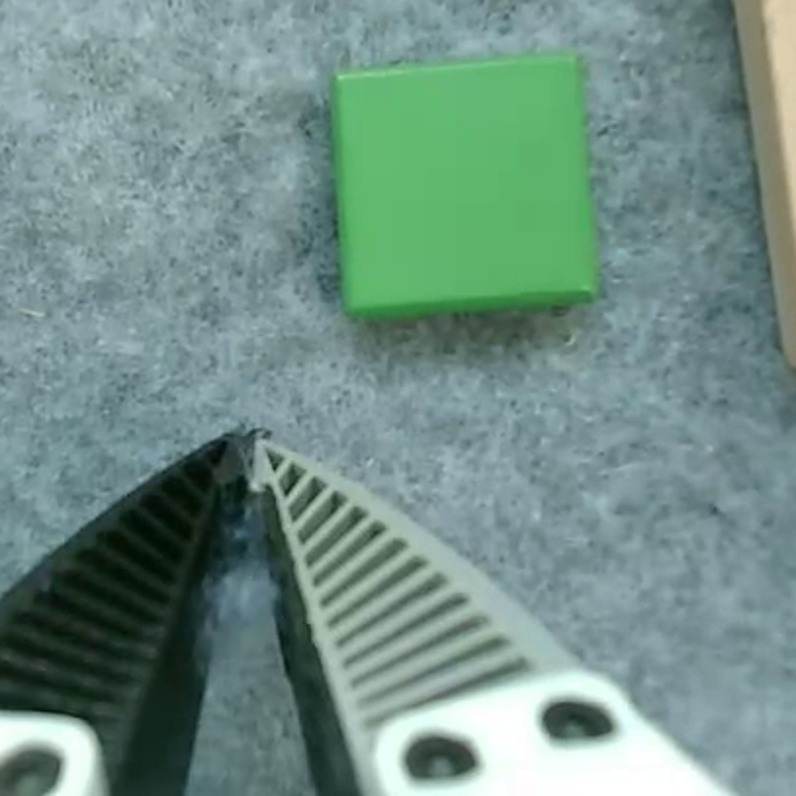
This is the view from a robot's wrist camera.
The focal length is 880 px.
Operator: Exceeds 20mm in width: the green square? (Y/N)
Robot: Y
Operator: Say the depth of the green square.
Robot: About 122mm
